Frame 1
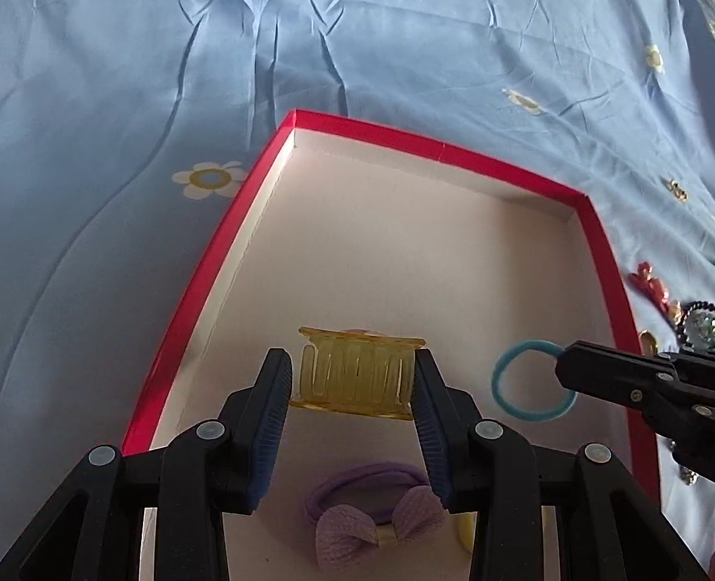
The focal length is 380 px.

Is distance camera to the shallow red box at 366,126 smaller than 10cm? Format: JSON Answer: {"estimate": false}
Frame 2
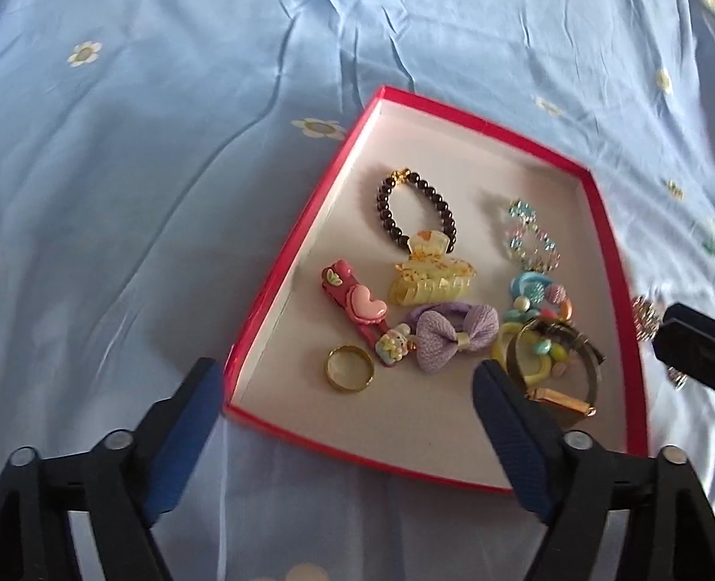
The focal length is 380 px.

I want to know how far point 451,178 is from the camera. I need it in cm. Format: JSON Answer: {"estimate_cm": 27.2}
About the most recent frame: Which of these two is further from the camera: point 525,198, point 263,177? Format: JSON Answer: {"estimate": "point 525,198"}
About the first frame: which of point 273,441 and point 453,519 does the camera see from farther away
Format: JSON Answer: {"estimate": "point 453,519"}
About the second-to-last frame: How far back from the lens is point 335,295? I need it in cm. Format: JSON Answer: {"estimate_cm": 17.3}
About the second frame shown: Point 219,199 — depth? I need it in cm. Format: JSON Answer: {"estimate_cm": 20.3}
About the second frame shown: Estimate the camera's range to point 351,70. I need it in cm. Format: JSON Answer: {"estimate_cm": 35.5}
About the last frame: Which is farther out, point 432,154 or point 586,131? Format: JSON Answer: {"estimate": "point 586,131"}
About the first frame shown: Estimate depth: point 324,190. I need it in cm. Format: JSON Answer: {"estimate_cm": 20.9}
